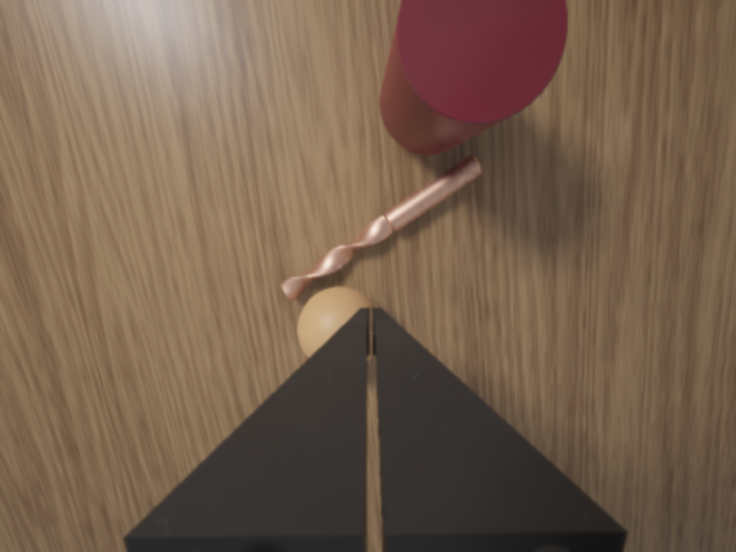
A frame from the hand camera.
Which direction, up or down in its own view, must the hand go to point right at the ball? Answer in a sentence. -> For pointing at the ball, the required shift in the wrist image is down.
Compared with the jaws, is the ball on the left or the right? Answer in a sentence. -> The side of the gripper that the ball is on is the left.
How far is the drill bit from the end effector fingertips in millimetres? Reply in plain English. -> Straight-line range from the fingertips to the drill bit: 64 millimeters.
